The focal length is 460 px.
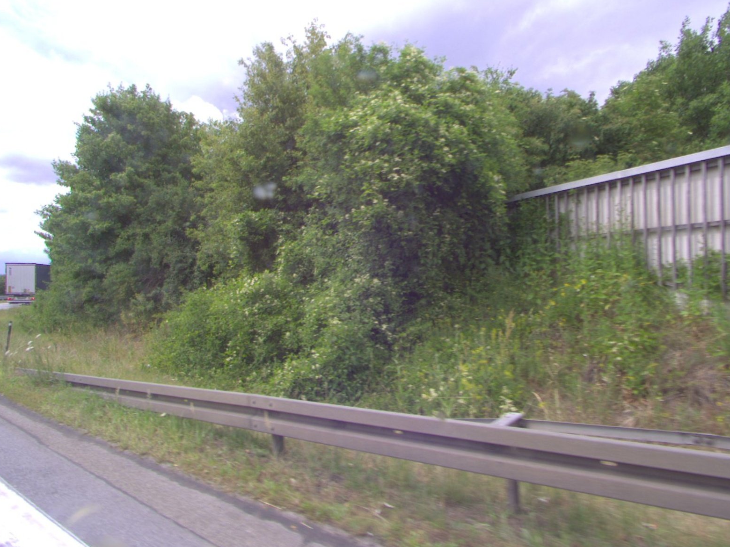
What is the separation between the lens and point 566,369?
584cm

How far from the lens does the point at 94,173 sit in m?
16.9

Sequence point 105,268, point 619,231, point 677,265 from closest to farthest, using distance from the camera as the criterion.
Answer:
point 677,265
point 619,231
point 105,268

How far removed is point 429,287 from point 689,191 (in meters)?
4.05

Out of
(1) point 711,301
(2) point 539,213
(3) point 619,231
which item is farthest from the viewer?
(2) point 539,213

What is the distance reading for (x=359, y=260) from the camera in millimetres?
8566

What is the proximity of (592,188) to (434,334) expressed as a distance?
3.47 m

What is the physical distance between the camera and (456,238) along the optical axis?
27.0 ft

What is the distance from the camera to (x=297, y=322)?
8754 mm

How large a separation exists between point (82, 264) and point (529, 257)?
591 inches

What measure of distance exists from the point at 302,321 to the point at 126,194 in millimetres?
10687

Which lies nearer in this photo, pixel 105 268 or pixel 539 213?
pixel 539 213

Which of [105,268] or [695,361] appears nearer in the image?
[695,361]

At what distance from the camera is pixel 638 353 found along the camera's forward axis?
5611mm

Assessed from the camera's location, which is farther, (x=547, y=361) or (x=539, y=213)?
(x=539, y=213)

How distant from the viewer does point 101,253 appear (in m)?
16.5

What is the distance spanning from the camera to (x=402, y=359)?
7.41 meters

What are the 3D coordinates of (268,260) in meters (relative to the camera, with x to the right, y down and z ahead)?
(-2.40, -0.31, 11.57)

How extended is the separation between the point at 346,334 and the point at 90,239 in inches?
561

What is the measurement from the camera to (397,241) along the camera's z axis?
7919mm

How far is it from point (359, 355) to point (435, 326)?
1857 millimetres

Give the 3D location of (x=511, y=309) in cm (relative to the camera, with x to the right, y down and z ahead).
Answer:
(232, 55, 720)

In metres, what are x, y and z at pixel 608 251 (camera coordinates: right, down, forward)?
(3.55, -0.30, 6.63)
